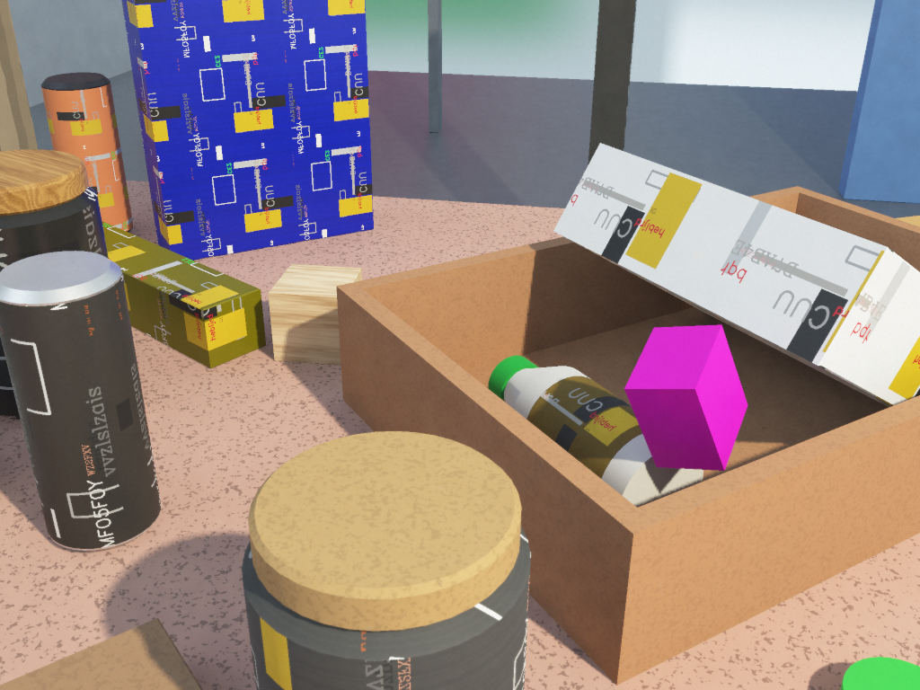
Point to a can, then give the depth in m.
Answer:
(79, 397), 0.403 m

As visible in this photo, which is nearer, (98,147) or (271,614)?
(271,614)

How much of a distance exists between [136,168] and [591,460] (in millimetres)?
3362

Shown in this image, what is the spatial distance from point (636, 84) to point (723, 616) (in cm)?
479.9

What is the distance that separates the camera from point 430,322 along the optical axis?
56.8cm

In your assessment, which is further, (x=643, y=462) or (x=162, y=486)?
(x=162, y=486)

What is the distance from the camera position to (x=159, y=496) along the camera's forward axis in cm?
46.4

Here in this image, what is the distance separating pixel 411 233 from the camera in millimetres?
832

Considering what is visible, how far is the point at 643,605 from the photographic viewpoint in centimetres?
36.0

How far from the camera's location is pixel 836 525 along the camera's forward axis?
1.356 feet

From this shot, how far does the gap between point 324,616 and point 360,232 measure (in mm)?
608

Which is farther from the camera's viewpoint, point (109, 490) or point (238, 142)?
point (238, 142)

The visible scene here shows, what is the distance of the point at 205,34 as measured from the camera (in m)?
0.703

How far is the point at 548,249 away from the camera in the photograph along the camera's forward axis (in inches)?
23.36

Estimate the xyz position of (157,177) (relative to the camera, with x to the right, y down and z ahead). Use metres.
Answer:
(-0.237, -0.132, 0.738)

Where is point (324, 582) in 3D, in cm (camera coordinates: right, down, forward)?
(-3.6, 6.3, 24.9)

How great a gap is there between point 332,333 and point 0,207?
0.204 meters

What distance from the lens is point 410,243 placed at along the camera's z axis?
81.0cm
